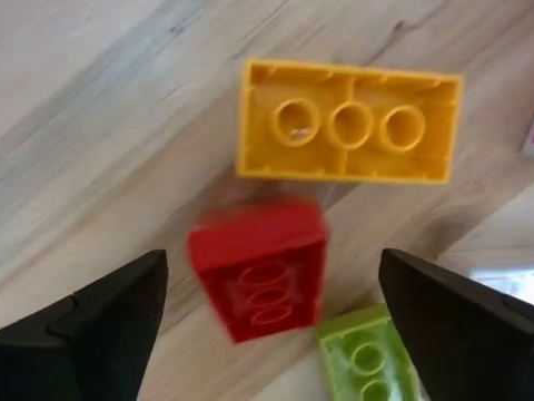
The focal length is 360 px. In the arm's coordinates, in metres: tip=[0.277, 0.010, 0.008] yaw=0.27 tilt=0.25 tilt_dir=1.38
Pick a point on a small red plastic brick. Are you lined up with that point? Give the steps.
Small red plastic brick: pixel (259, 271)
Where the gripper would land: (280, 266)
Gap right in the image ~ -0.008 m
Gap up in the image ~ 0.003 m
Image right, in the arm's axes = (cos(yaw), sin(yaw)) = (cos(0.27), sin(0.27)) = (0.964, 0.267)
Image up, in the arm's axes = (-sin(yaw), cos(yaw)) = (-0.267, 0.964)
Move = gap right * image right + gap up * image up = -0.008 * (0.964, 0.267) + 0.003 * (-0.267, 0.964) = (-0.009, 0.001) m
New position = tip + move = (0.277, 0.010) + (-0.009, 0.001) = (0.268, 0.011) m
Length of the move = sqrt((-0.009)**2 + 0.001**2) = 0.009 m
Lined up (within 0.02 m)? 0.009 < 0.02, so yes
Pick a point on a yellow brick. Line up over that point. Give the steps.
Yellow brick: pixel (350, 120)
Where the gripper would land: (280, 266)
Gap right in the image ~ 0.019 m
Gap up in the image ~ 0.043 m
Image right, in the arm's axes = (cos(yaw), sin(yaw)) = (cos(0.27), sin(0.27)) = (0.964, 0.267)
Image up, in the arm's axes = (-sin(yaw), cos(yaw)) = (-0.267, 0.964)
Move = gap right * image right + gap up * image up = 0.019 * (0.964, 0.267) + 0.043 * (-0.267, 0.964) = (0.007, 0.047) m
New position = tip + move = (0.277, 0.010) + (0.007, 0.047) = (0.284, 0.057) m
Length of the move = sqrt(0.007**2 + 0.047**2) = 0.048 m
Lined up before moving (within 0.02 m)? 0.048 >= 0.02, so no
